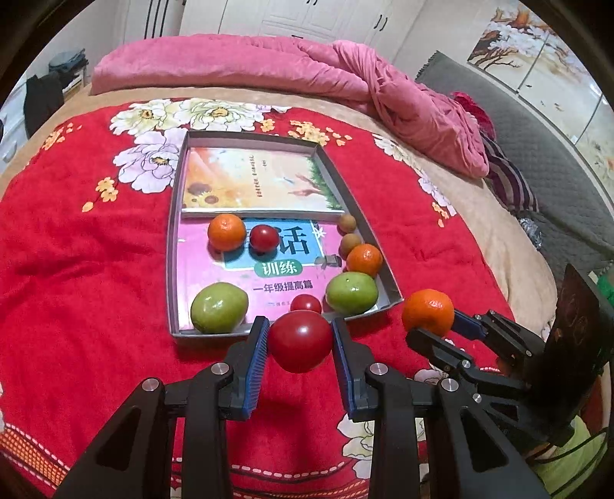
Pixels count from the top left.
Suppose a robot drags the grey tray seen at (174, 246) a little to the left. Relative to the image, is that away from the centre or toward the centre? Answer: away from the centre
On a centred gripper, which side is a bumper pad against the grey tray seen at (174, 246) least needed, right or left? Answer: right
